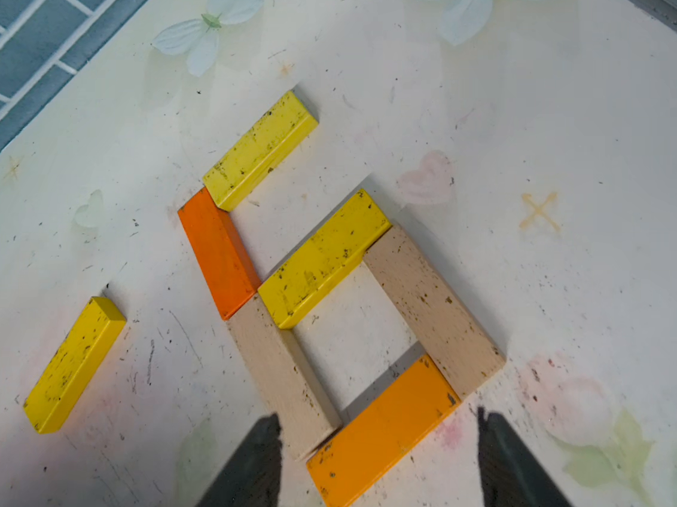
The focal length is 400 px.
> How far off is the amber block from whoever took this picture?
Estimated at 20.9 cm.
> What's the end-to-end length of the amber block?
It comes to about 8.8 cm.
